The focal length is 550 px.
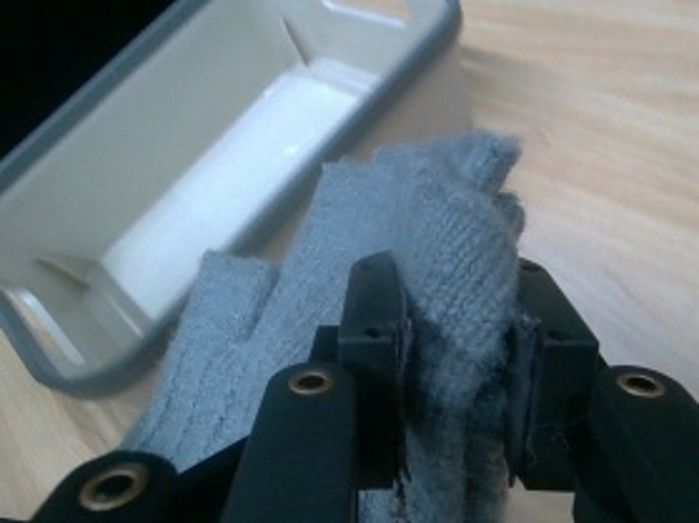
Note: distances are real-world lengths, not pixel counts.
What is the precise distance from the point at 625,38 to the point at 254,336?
31.3 centimetres

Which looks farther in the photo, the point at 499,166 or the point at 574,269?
the point at 574,269

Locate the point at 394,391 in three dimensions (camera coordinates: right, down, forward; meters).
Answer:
(0.006, 0.018, 0.076)

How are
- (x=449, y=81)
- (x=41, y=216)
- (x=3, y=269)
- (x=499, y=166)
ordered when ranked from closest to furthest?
1. (x=499, y=166)
2. (x=449, y=81)
3. (x=3, y=269)
4. (x=41, y=216)

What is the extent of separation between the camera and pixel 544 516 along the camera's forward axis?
209 mm

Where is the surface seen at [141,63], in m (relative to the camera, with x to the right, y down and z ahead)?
(-0.132, -0.126, 0.361)

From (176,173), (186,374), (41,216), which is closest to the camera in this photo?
(186,374)

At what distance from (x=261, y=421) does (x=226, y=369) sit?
7.0cm

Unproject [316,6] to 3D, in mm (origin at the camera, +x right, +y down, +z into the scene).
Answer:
(-21, -172, 373)

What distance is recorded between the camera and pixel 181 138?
0.396 metres

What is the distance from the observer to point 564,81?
32.5cm

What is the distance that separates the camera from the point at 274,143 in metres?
0.391

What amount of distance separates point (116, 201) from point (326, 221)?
0.286 m

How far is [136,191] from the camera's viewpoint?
38.9 centimetres

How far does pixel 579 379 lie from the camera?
0.074 metres

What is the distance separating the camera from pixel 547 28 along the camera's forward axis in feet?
1.164

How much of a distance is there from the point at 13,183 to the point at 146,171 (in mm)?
79

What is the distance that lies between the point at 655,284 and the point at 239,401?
20.6 cm

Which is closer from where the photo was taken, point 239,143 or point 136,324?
point 136,324

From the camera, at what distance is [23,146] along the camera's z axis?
0.342 metres

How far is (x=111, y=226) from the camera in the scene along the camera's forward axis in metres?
0.387

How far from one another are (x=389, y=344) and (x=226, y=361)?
70 mm

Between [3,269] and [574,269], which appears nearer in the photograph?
[574,269]
